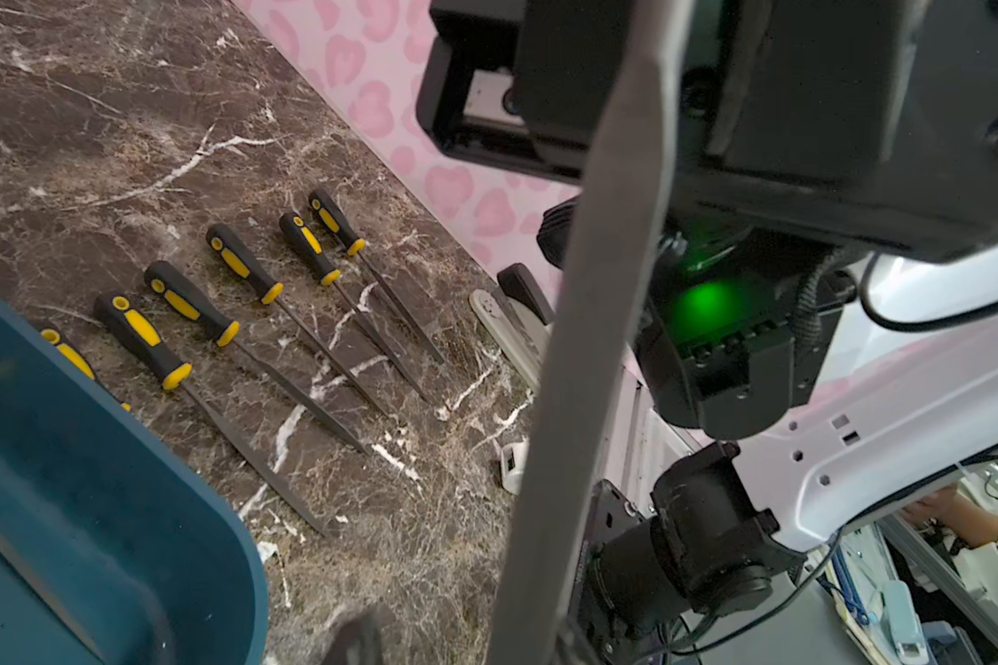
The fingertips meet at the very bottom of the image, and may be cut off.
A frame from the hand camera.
the box near 217,546 distance to camera: 25 centimeters
the box near 217,546 lateral side relative to the gripper: left
